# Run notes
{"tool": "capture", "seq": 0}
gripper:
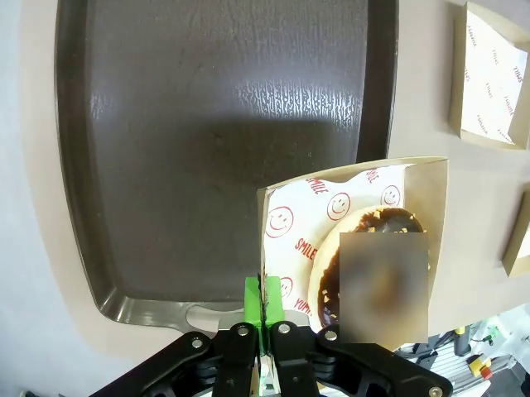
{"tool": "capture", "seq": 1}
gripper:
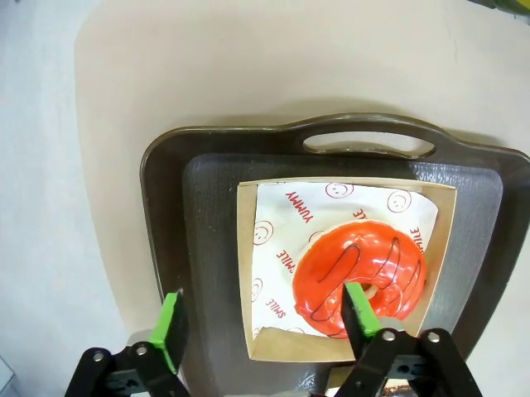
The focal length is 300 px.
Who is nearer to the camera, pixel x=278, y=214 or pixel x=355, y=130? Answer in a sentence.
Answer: Looking at pixel x=278, y=214 and pixel x=355, y=130, the camera sits closer to pixel x=355, y=130.
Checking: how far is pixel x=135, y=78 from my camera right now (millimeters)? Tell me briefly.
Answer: In camera coordinates, pixel x=135, y=78 has a depth of 182 millimeters.
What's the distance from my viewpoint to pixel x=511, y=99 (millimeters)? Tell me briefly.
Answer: Along the camera's viewing axis, pixel x=511, y=99 is 161 millimeters out.
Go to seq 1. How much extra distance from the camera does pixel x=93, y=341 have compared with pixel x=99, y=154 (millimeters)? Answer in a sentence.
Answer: The depth offset of pixel x=93, y=341 relative to pixel x=99, y=154 is 88 millimeters.
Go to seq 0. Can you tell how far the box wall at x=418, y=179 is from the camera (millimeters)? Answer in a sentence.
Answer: The box wall at x=418, y=179 is at a depth of 164 millimeters.
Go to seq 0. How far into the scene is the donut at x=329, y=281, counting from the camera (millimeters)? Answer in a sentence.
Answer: Relative to the camera, the donut at x=329, y=281 sits at a depth of 145 millimeters.
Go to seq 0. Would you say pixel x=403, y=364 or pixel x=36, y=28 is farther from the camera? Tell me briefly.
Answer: For pixel x=403, y=364 versus pixel x=36, y=28, the deeper object is pixel x=36, y=28.
